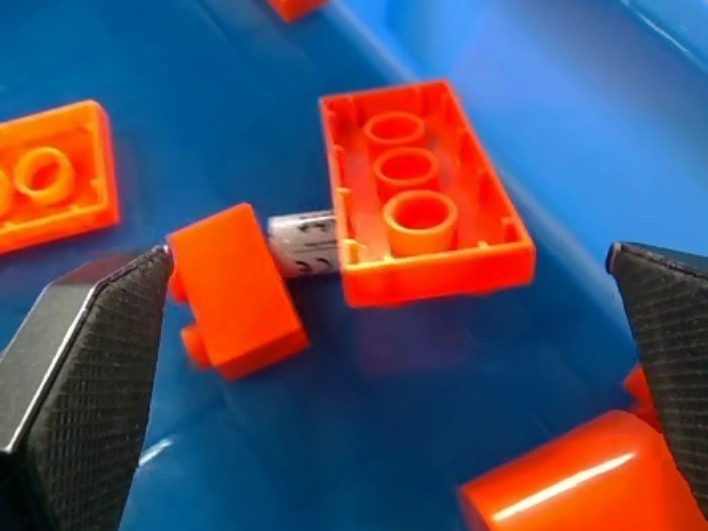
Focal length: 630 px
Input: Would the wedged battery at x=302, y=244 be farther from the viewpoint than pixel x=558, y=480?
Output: Yes.
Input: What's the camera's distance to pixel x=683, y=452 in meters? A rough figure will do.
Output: Close to 0.09 m.
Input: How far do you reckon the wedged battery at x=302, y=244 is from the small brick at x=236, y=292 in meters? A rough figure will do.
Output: approx 0.02 m
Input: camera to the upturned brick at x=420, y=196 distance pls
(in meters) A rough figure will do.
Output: Its depth is about 0.12 m.
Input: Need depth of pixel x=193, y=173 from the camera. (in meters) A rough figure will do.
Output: The depth is 0.16 m.
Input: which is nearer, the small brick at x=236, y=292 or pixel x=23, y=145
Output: Closer: the small brick at x=236, y=292
